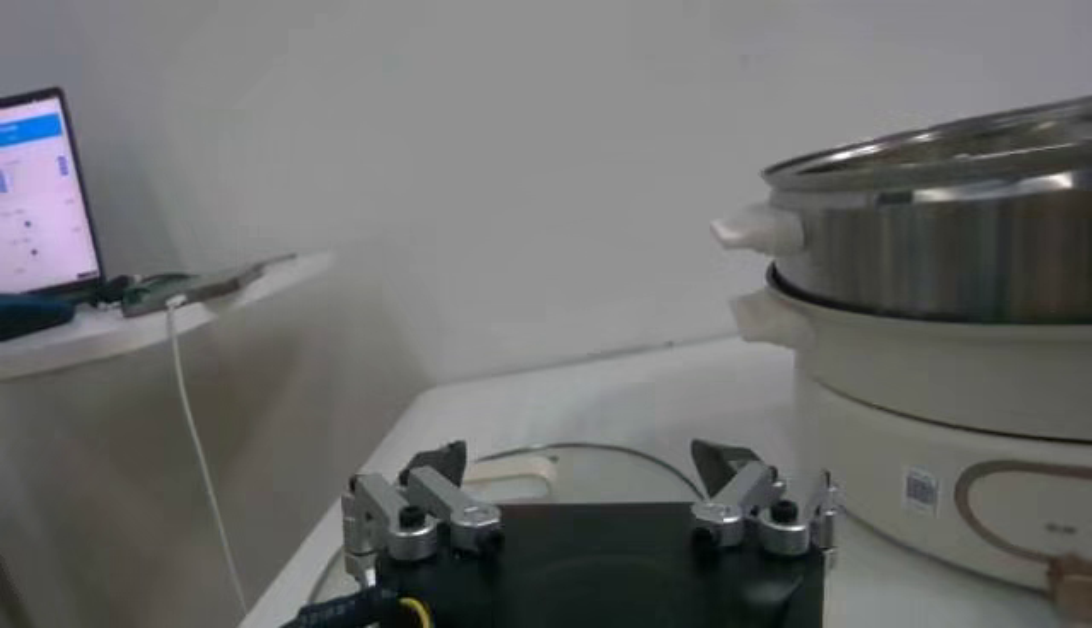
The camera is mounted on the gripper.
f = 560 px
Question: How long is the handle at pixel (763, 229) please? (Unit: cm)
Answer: 5.4 centimetres.

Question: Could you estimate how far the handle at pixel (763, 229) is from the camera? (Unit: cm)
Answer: 33.1 centimetres.

